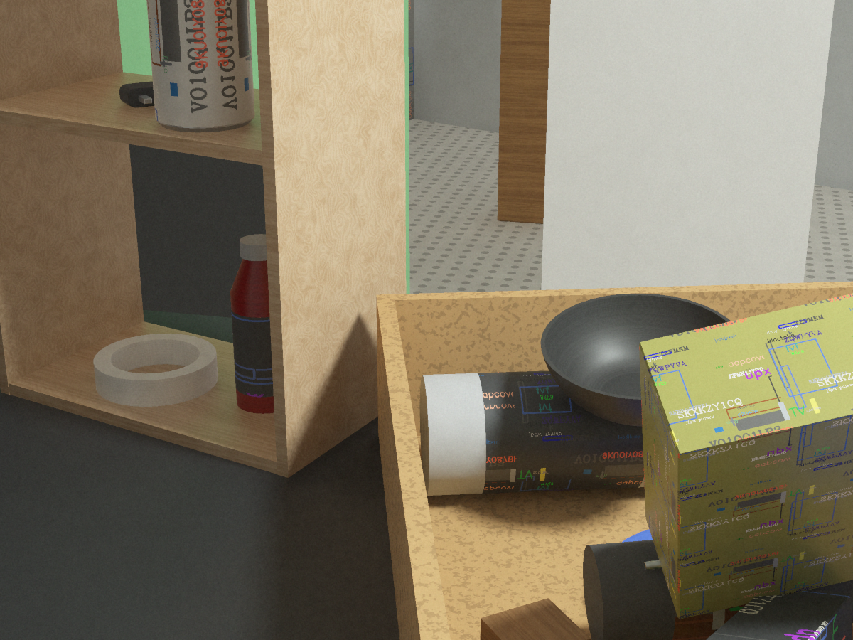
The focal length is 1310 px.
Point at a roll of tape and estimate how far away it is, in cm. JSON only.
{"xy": [158, 383], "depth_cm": 108.6}
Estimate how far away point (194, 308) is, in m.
2.320
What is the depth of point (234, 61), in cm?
95.3
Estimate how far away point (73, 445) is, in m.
1.049
